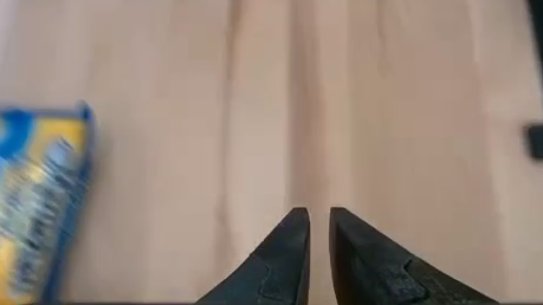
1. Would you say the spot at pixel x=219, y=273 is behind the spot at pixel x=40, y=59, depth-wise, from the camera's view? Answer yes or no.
No.
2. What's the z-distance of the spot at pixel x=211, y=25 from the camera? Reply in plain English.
Depth: 12.0in.
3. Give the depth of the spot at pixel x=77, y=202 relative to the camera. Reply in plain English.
Estimated at 10.3in.
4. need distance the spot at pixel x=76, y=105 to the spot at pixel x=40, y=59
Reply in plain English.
About 2.1in, straight-line.
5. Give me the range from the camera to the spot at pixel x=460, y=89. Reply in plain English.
Approximately 10.8in.
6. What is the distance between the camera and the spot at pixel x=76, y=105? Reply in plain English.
I'd say 11.5in.
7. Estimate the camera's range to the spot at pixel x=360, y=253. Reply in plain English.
I'd estimate 2.9in.
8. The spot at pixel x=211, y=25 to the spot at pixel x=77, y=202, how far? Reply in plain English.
Best guess: 6.4in.
